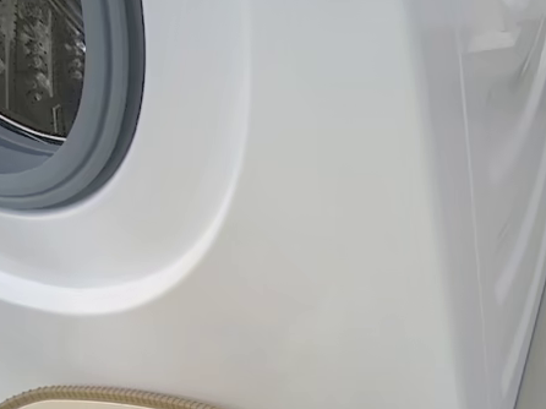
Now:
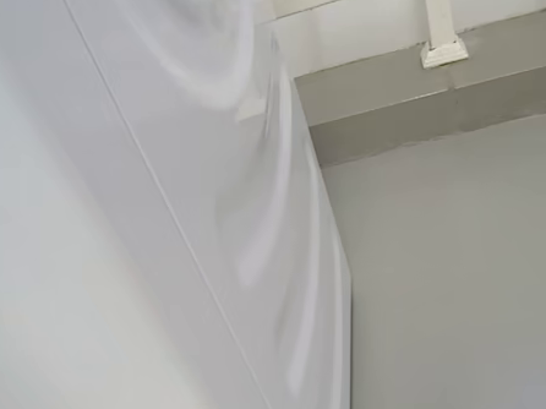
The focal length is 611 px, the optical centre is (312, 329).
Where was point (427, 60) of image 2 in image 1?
out of view
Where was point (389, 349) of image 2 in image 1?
out of view
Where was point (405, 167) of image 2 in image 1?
out of view
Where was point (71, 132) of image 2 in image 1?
out of view
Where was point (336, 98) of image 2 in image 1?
out of view
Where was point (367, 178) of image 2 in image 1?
out of view
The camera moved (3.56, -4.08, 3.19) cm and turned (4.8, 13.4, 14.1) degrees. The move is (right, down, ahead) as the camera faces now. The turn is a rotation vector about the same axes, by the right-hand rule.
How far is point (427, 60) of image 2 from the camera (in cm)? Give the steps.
In image 1: out of view, so can't triangulate
Depth ≈ 95.1 cm
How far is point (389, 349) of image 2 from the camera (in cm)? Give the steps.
In image 1: out of view, so can't triangulate
Depth ≈ 63.4 cm
